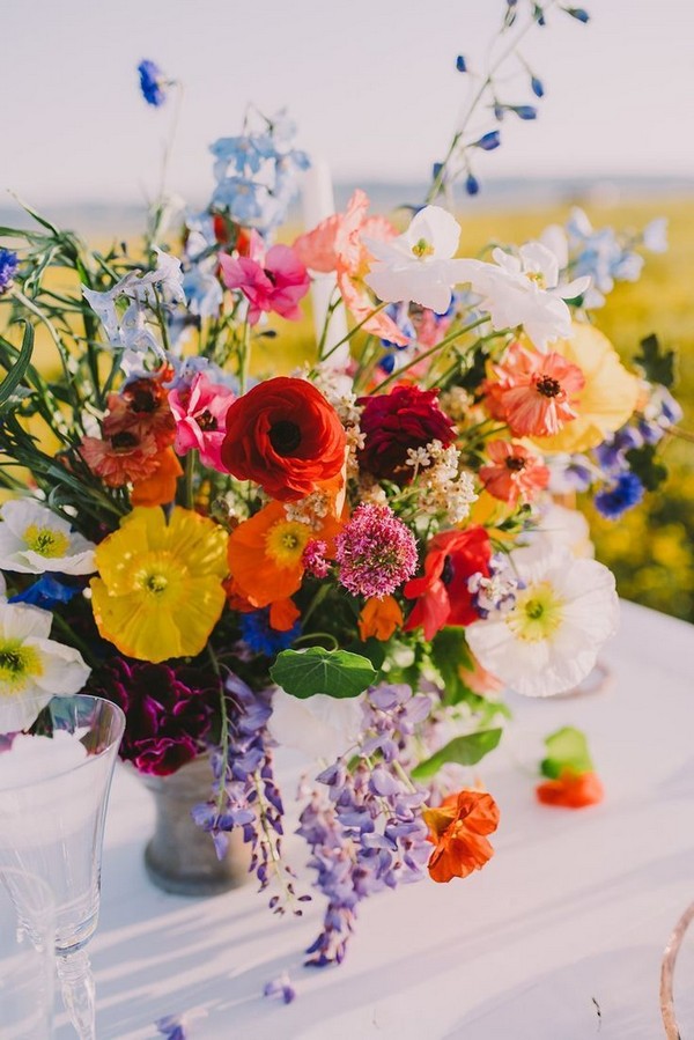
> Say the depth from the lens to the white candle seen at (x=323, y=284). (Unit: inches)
38.6 in
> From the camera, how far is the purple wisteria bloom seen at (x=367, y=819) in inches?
32.1 in
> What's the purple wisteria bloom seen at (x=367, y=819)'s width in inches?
2.8 in
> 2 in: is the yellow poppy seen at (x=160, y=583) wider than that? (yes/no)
yes
